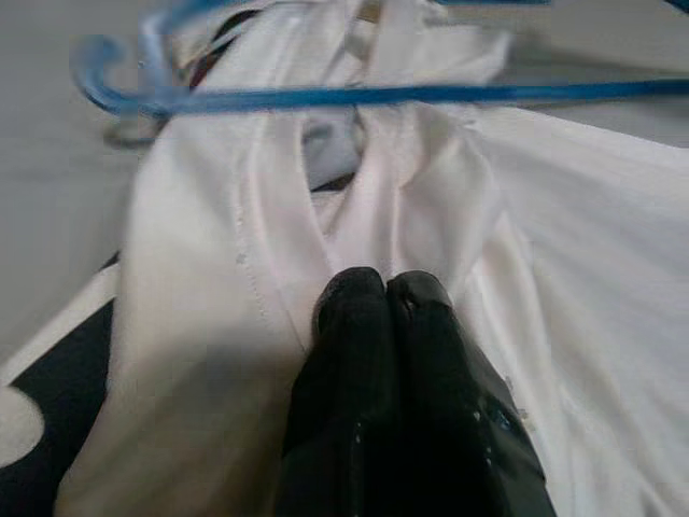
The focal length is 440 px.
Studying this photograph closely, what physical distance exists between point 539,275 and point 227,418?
3.68 inches

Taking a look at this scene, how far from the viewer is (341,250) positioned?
11.4 cm

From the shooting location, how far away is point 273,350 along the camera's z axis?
87 mm

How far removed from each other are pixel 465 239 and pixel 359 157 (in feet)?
0.148

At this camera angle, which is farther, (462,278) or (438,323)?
(462,278)

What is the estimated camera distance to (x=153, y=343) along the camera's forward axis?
8.3 cm

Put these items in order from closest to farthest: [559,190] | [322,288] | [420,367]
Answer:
[420,367]
[322,288]
[559,190]

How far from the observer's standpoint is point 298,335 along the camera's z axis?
9.0 cm

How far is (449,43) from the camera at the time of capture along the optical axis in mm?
204

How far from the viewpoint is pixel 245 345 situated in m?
0.088

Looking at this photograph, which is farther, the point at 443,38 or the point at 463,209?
the point at 443,38

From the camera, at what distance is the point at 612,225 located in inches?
5.84

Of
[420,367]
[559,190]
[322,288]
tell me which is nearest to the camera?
[420,367]

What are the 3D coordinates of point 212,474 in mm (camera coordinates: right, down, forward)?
(-23, 36, 72)

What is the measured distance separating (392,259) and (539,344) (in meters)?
0.042

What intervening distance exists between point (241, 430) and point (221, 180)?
6.4 centimetres

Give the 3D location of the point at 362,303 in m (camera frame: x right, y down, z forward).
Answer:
(0.002, 0.008, 0.076)

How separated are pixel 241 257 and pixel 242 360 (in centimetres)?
2.5

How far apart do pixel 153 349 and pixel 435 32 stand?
18.9cm

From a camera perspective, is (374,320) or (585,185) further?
(585,185)

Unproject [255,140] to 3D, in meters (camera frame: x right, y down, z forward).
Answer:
(-0.027, -0.033, 0.124)

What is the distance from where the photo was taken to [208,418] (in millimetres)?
77

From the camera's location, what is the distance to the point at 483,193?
122 millimetres
